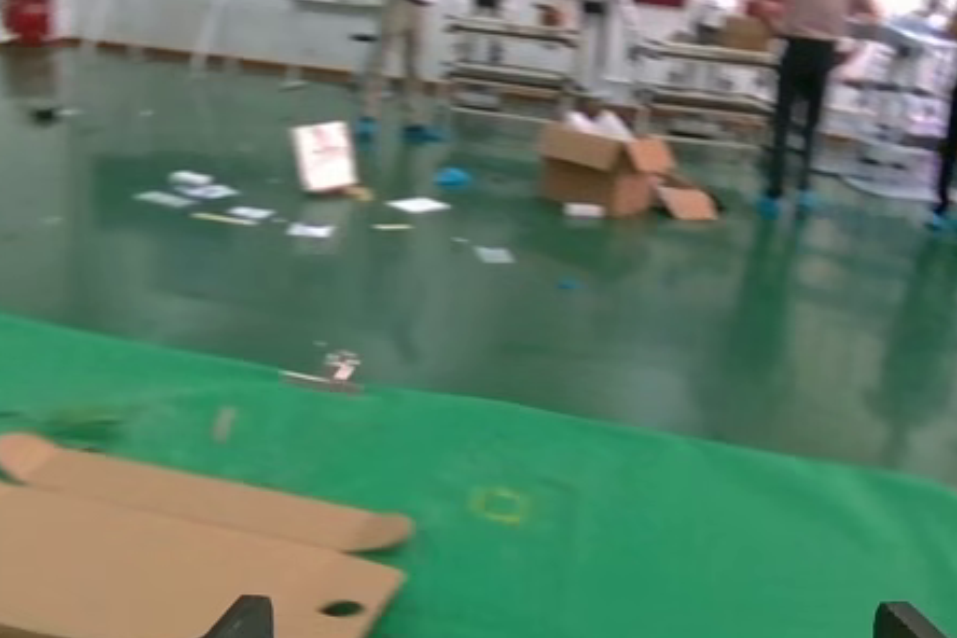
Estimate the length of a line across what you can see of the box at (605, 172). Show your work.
Actual size ≈ 60.2 cm
Endpoints: (542, 163), (655, 180)
Size in pixels = sqrt((655 - 542)^2 + (180 - 163)^2) = 114 px
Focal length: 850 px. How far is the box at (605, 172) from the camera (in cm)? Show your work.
Depth = focal length * actual size / size in pixels = 850 * 60.2 / 114 = 448.9 cm
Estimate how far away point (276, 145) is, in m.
5.08
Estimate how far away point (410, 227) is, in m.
4.02
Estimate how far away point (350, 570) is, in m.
0.51
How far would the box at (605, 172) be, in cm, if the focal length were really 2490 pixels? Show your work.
Depth = focal length * actual size / size in pixels = 2490 * 60.2 / 114 = 1314.9 cm
